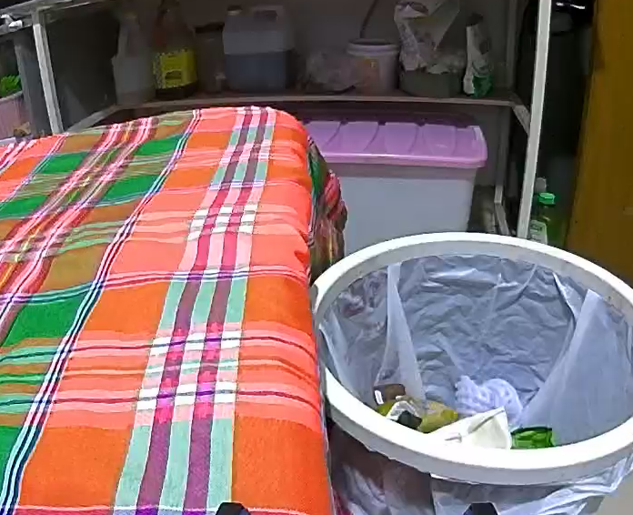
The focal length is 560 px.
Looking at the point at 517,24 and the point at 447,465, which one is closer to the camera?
the point at 447,465

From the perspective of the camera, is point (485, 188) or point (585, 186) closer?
point (585, 186)

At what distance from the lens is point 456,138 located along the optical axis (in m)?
1.168

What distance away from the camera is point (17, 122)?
3.729 feet

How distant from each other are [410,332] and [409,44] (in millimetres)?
934

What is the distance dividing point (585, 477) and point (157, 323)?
8.88 inches

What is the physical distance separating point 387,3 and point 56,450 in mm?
1352

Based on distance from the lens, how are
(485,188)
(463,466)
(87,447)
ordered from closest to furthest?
(87,447) < (463,466) < (485,188)

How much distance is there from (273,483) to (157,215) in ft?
0.834

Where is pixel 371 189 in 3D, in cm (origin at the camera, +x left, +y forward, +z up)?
(-11.0, 113.5, 14.0)

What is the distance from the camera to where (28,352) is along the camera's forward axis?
25.9 centimetres

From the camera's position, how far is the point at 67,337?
0.875 ft

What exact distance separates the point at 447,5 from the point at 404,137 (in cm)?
33.0

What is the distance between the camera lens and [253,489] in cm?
18.1

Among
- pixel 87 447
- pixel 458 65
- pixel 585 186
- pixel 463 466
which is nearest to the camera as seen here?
pixel 87 447

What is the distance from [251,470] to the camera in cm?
18.9

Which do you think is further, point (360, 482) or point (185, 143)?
point (185, 143)

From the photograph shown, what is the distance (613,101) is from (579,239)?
332 millimetres

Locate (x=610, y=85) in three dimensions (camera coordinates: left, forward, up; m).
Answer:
(-0.584, 1.003, 0.384)

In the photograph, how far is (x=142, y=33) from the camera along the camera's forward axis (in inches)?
51.53

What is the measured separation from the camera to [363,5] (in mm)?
1308

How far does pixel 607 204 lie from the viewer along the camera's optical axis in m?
1.122

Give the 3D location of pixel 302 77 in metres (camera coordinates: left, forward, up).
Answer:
(0.039, 1.335, 0.447)
